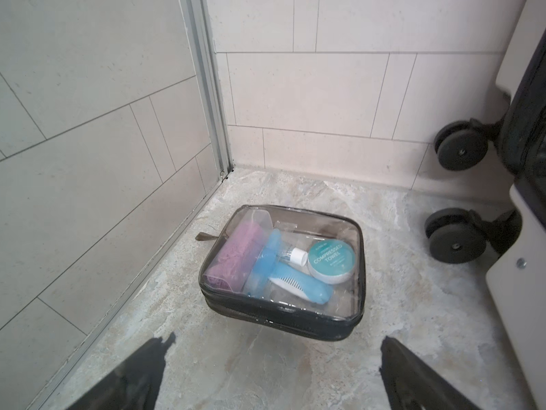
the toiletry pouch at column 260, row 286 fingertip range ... 18.4 centimetres.
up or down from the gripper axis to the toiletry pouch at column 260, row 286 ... Down.
